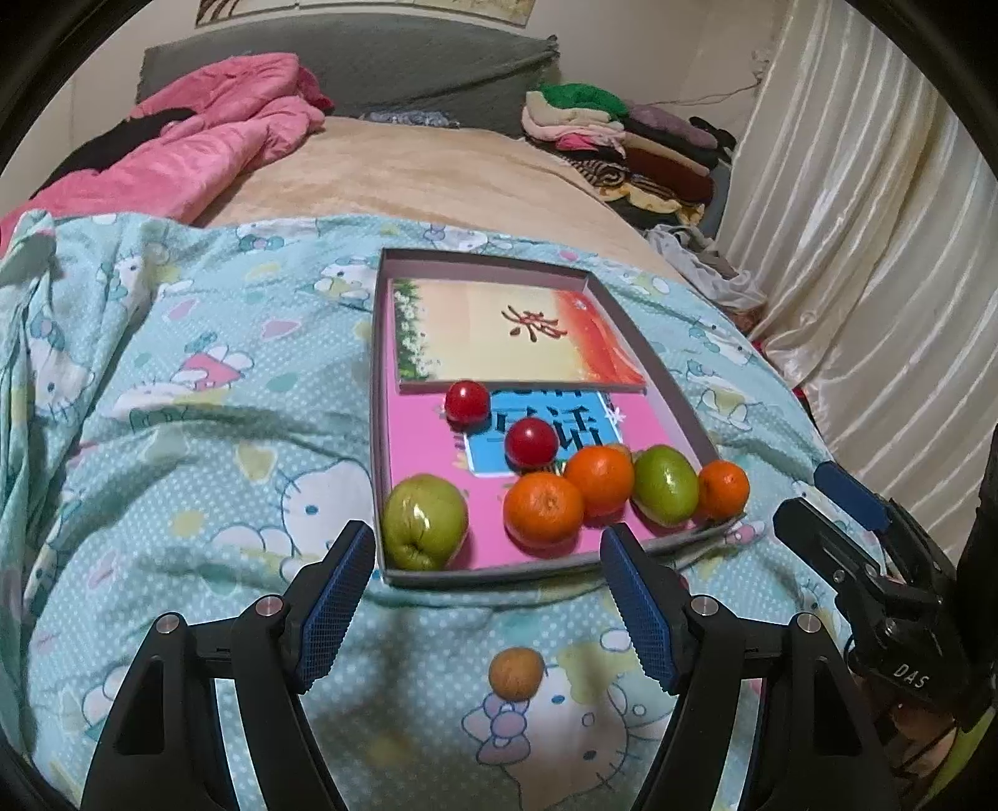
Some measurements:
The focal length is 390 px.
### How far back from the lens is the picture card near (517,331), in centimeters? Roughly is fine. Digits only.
31

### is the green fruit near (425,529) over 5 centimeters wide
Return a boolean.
False

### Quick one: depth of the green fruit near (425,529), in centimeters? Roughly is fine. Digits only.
15

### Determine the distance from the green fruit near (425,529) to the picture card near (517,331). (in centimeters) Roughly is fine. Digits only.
21

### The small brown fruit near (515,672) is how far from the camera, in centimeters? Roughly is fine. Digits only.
15

